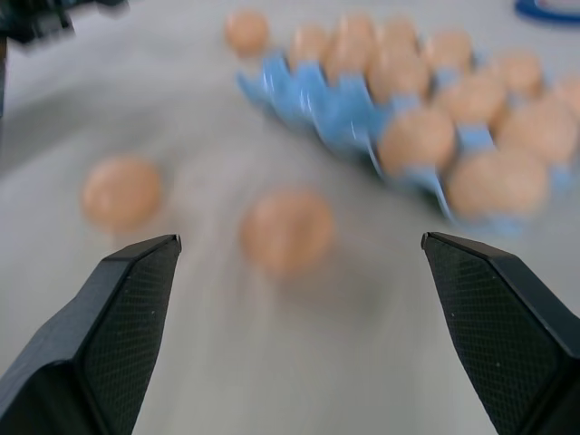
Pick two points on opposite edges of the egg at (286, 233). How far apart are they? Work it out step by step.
Real span ≈ 4.9 cm
Endpoints: (244, 254), (331, 211)
Span in pixels = √((331 - 244)² + (254 - 211)²) = 97 px
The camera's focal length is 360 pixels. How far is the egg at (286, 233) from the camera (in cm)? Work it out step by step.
Depth = focal length · real span / span in pixels = 360 · 4.9 / 97 = 18.2 cm
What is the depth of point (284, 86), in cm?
27.5
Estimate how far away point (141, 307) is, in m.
0.074
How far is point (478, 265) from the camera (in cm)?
7.6
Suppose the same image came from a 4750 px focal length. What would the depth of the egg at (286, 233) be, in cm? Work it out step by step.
Depth = focal length · real span / span in pixels = 4750 · 4.9 / 97 = 239.9 cm
